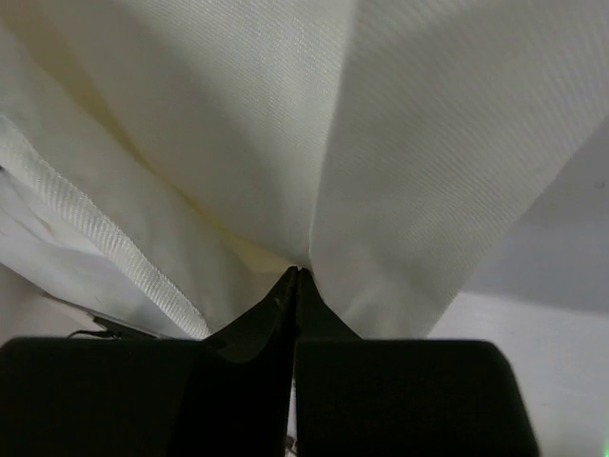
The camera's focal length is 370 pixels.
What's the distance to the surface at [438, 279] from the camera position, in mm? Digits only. 138
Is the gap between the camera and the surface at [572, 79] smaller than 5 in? yes
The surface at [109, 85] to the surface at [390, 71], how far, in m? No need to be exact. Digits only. 0.11
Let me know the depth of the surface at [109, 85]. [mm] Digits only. 138
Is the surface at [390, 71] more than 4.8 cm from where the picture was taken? yes
